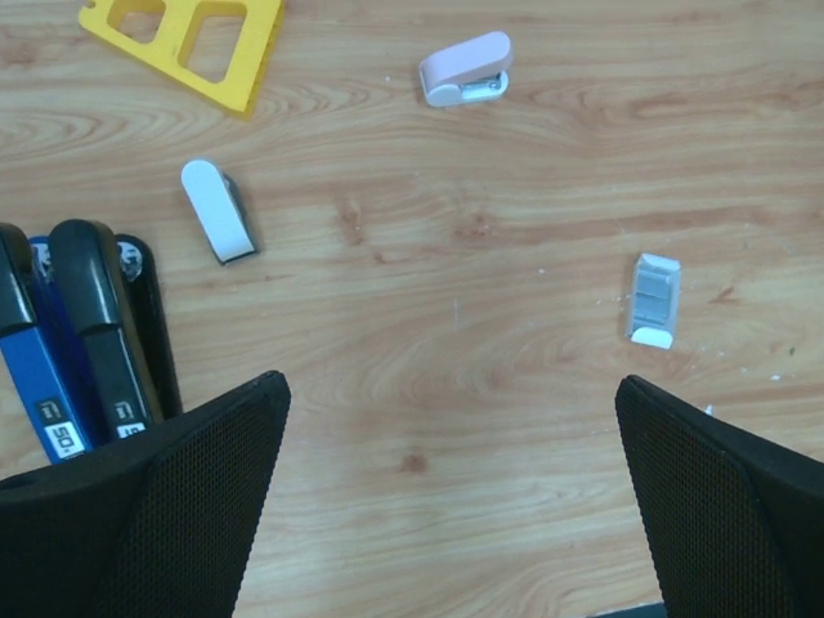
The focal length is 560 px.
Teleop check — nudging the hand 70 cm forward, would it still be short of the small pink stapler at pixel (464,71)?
no

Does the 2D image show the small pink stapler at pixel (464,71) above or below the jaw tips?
above

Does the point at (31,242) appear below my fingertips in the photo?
no

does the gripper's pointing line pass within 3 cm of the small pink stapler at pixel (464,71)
no

